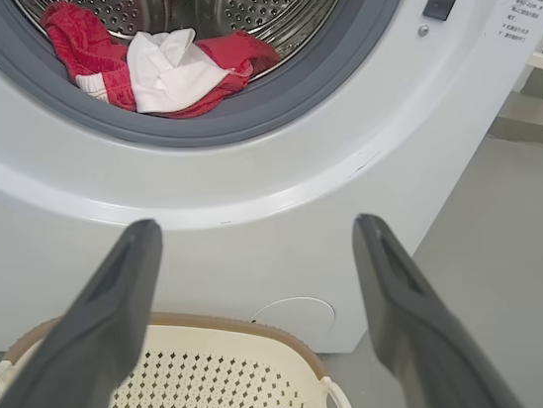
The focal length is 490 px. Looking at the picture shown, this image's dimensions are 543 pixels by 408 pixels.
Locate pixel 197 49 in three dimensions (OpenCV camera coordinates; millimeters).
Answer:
(-75, -156, 478)

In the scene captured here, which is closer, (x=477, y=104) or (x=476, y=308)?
(x=477, y=104)

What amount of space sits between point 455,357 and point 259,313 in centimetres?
49.9

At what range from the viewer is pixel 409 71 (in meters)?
0.41

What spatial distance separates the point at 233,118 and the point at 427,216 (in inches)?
9.14

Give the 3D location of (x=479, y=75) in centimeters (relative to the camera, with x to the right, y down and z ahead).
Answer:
(17.7, -10.9, 40.2)

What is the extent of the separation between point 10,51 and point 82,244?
0.18 m

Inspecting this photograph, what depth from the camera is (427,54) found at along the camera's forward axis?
1.317 ft

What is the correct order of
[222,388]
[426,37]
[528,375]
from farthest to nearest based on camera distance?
[528,375] → [222,388] → [426,37]

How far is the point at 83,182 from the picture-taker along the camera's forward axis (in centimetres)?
42.2

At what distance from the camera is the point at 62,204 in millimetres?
419

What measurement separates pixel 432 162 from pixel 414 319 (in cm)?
40.6

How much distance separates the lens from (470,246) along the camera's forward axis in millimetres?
977

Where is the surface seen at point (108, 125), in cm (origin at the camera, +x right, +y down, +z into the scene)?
(-13.3, -6.4, 39.0)

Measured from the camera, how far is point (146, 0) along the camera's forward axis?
670 mm

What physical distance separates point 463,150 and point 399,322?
1.364ft

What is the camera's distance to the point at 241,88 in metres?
0.45

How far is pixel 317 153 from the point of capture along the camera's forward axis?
0.45 metres

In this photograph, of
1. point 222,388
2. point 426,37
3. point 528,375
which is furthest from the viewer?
point 528,375

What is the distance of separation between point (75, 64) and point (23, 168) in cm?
10.0

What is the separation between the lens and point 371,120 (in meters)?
0.43

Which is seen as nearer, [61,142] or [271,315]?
[61,142]

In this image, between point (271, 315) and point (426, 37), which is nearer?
point (426, 37)
